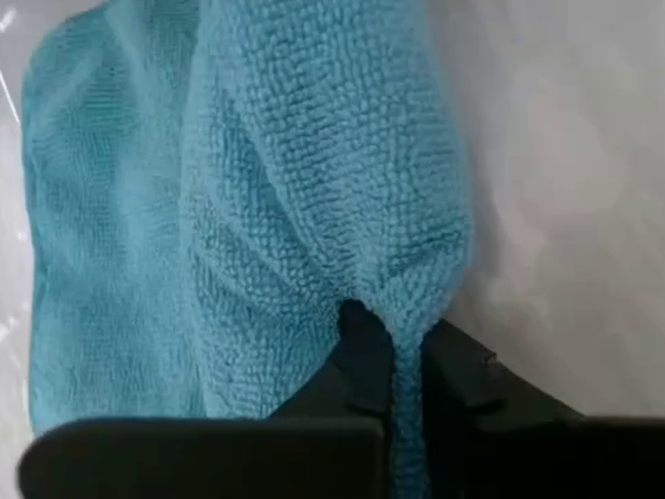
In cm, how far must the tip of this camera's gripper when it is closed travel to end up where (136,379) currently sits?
9.2

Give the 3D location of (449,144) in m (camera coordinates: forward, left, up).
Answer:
(0.094, -0.025, 0.022)

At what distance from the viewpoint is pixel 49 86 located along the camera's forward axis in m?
0.158

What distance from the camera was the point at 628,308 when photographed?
8.2 cm

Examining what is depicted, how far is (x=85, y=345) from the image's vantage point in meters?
0.159

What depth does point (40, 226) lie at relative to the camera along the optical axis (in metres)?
0.167

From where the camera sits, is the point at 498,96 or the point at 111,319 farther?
the point at 111,319

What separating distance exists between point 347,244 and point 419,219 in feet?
0.054

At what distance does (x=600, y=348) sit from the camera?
0.084 meters

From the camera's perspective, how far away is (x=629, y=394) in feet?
0.269

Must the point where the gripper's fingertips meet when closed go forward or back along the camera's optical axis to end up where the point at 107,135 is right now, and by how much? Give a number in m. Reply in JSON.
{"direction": "forward", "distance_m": 0.042}

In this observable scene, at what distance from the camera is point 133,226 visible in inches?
5.82

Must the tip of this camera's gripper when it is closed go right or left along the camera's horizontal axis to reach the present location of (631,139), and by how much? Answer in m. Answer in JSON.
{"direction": "right", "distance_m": 0.039}

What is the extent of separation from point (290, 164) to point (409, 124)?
0.087ft

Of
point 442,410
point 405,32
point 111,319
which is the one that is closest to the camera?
point 442,410

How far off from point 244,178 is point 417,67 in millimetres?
44

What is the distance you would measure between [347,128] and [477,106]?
0.028 m

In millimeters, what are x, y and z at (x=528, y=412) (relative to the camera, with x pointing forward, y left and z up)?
(57, -26, -21)

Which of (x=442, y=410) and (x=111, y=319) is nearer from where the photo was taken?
(x=442, y=410)

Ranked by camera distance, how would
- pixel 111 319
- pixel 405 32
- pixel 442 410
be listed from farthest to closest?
1. pixel 111 319
2. pixel 405 32
3. pixel 442 410

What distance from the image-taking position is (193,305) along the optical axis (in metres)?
0.109

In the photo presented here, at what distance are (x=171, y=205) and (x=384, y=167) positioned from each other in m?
0.072

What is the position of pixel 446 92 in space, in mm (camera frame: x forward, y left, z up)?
(95, -25, 34)

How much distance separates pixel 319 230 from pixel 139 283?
0.080 meters

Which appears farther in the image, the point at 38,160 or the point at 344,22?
the point at 38,160

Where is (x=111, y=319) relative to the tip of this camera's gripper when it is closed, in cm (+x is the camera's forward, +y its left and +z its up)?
(4.8, 9.2, -0.4)

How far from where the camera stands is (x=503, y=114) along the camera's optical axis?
3.57 inches
